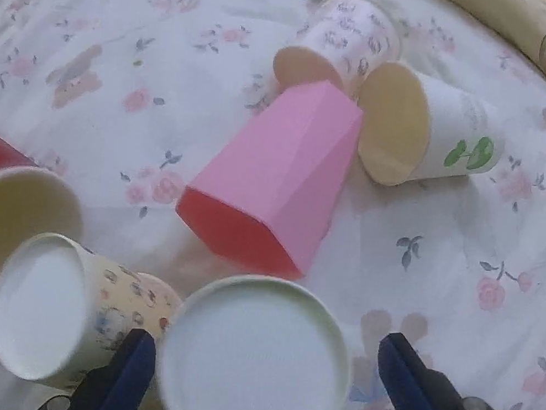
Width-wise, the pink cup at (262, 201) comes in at 56 mm.
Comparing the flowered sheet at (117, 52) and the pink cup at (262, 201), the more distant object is the flowered sheet.
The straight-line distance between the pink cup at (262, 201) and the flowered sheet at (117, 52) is 216 mm.
